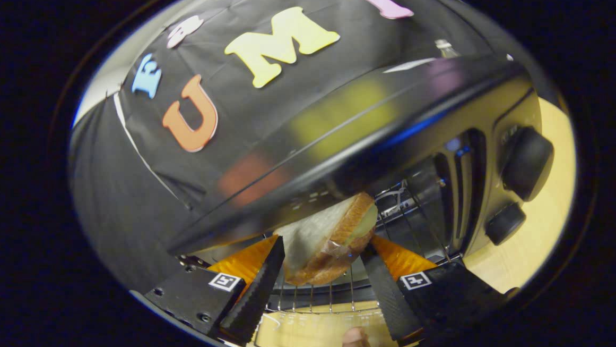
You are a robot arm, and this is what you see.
### The spot at pixel (274, 99) is how far from the camera? Answer in cm. Leave out the unit.
49.3

### closer to camera: the spot at pixel (394, 53) or the spot at pixel (233, 151)?
spot at pixel (394, 53)

### Give an estimate of the distance between the spot at pixel (409, 57) and the spot at pixel (375, 50). Answer in cm. Leave out the unit.
12.3

### is the spot at pixel (306, 87) closer than 33 centimetres to the camera
Yes or no?
no

### Straight-line distance, the spot at pixel (294, 98) to the spot at pixel (274, 99)? Answer in cm. Leave out the unit.
6.7

### What distance is the spot at pixel (409, 57) from the camera at? Answer in cm. Leave out the unit.
35.4

### Range to the spot at pixel (375, 50)? Answer in cm. Leave out the unit.
36.7

